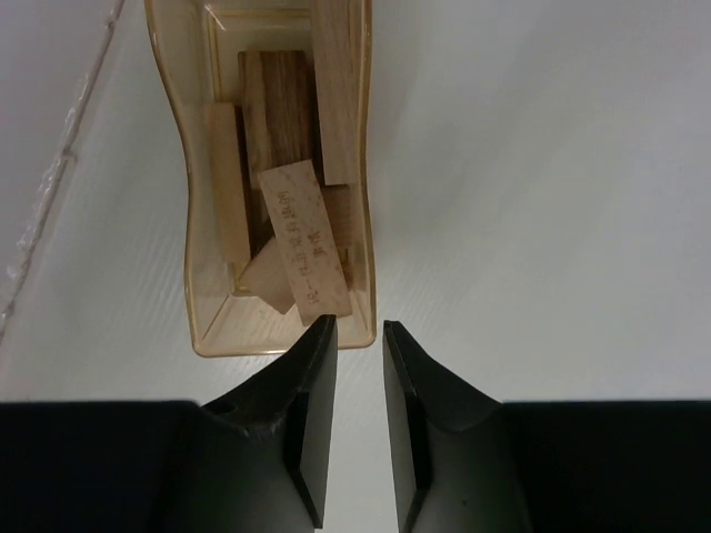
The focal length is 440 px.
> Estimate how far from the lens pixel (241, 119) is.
19.7cm
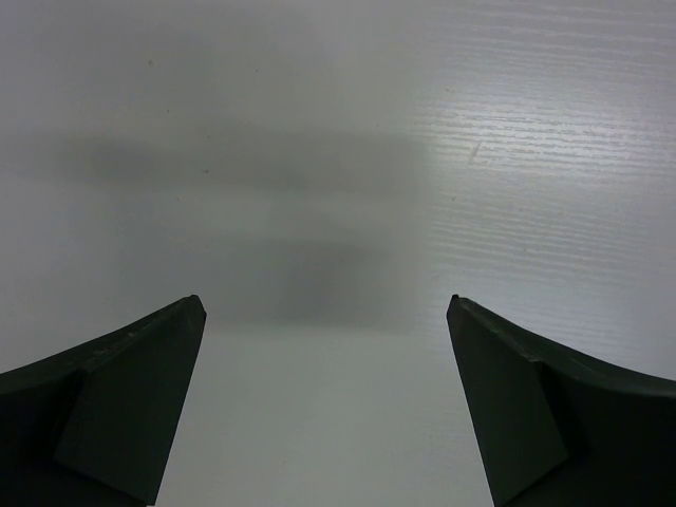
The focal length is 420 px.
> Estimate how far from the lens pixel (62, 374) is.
7.8cm
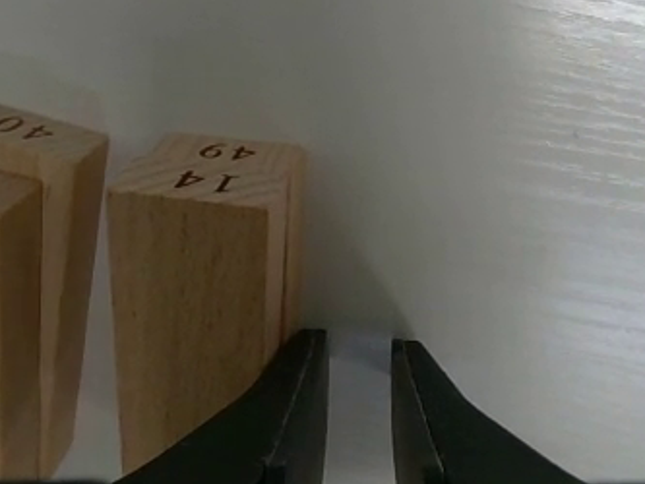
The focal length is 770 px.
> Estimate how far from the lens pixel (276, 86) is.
12.8cm
